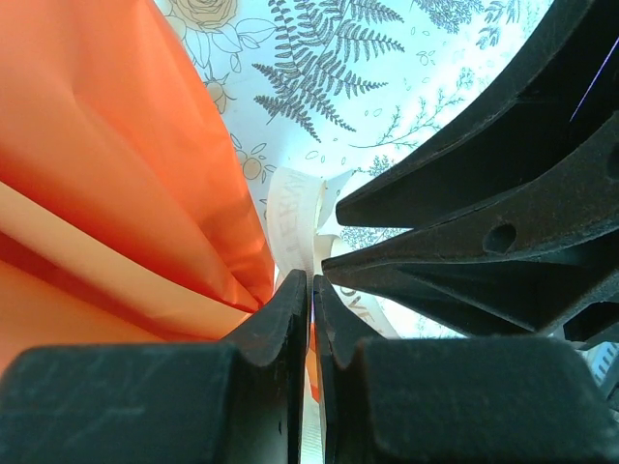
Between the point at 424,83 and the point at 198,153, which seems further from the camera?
the point at 424,83

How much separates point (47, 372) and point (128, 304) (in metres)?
0.116

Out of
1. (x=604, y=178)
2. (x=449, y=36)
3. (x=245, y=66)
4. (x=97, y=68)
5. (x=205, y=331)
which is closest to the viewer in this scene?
(x=604, y=178)

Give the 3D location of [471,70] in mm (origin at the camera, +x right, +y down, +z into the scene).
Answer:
(131, -128, 296)

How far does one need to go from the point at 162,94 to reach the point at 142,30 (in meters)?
0.020

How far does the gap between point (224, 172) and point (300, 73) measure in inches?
4.37

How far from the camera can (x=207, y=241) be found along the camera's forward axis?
0.160 meters

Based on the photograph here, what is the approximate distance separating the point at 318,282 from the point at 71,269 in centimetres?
8.1

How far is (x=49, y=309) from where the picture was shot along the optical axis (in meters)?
0.121

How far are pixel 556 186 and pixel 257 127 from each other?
0.564 ft

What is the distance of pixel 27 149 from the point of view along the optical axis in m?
0.096

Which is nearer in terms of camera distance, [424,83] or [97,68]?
[97,68]

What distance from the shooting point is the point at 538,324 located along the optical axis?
0.120m

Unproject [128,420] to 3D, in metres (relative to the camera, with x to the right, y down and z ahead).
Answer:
(-0.014, 0.015, 0.030)

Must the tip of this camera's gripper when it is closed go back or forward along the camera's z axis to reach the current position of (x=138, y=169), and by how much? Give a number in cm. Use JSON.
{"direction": "back", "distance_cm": 2.8}

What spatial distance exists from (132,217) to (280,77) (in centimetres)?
14.3

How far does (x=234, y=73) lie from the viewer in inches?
8.52

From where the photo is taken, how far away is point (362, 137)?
257 mm

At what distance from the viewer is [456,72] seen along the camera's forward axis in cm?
28.9

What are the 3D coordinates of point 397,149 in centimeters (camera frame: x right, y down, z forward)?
(6.6, -6.0, 27.1)

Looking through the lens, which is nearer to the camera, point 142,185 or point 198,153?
point 142,185

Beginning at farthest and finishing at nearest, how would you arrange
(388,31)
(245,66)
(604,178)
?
(388,31)
(245,66)
(604,178)

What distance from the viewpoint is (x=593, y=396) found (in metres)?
0.030

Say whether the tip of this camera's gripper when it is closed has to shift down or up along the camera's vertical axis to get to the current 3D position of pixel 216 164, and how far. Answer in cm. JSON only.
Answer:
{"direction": "up", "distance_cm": 4.6}

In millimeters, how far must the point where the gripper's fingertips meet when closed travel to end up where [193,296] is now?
46

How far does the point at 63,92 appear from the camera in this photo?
0.320ft

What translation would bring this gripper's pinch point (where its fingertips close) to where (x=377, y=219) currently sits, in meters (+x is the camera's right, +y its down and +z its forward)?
(0.031, -0.025, 0.021)
